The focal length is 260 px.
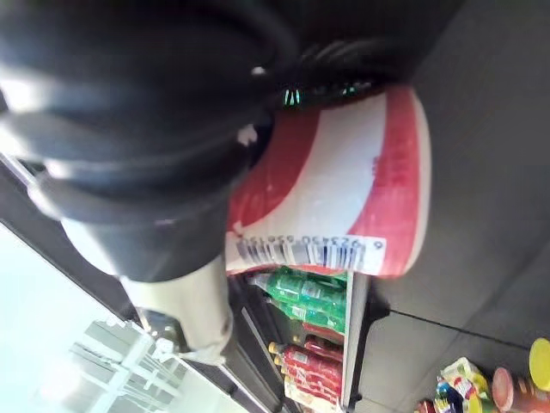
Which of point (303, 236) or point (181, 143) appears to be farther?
point (303, 236)

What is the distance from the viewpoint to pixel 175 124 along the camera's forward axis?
5.1 cm

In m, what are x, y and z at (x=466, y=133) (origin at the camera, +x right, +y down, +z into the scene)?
(0.101, -0.042, 0.132)

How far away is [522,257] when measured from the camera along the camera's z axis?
16.8 cm

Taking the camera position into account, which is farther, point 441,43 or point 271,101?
point 441,43

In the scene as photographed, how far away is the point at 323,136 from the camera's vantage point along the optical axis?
0.09m

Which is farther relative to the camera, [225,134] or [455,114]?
[455,114]

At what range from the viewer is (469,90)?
0.12m

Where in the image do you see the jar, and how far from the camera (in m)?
(345, 198), 0.090 m

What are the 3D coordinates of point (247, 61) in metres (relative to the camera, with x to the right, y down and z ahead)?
(-0.005, -0.035, 0.059)

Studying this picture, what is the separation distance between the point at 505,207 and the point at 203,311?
6.93 inches

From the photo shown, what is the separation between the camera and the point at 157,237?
0.07 metres

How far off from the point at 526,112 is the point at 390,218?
0.09m

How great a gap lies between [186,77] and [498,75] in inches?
5.24

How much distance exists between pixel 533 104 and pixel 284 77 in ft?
0.39

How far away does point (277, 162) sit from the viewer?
93 millimetres

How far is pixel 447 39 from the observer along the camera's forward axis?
0.11 meters

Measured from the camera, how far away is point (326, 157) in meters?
0.09
